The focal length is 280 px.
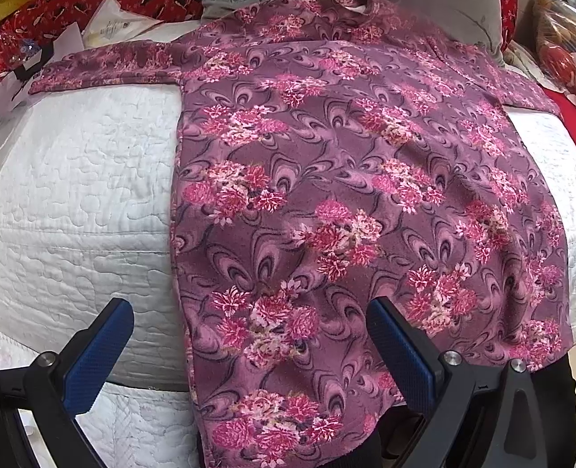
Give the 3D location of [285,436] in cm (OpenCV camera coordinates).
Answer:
(0.3, 11.7, 12.9)

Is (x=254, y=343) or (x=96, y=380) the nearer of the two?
(x=96, y=380)

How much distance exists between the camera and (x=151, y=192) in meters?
0.210

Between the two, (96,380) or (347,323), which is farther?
(347,323)

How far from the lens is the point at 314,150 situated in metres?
0.214

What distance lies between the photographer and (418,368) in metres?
0.069

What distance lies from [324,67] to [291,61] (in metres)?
0.038

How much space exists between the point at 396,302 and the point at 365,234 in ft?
0.169

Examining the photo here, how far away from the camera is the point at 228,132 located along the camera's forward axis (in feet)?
0.707

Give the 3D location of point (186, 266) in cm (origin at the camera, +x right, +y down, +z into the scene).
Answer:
(-6.6, 2.2, 17.1)

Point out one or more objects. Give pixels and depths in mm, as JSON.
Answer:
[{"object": "white quilted cover", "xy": [84, 195], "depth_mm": 207}]

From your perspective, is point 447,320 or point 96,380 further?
point 447,320

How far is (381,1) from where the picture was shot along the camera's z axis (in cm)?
33.4

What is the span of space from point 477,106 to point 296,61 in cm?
25.6

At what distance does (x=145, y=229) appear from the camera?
0.201 meters

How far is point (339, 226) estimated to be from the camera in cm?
18.6

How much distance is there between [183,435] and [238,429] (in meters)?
0.072

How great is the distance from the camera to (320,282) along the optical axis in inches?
6.80
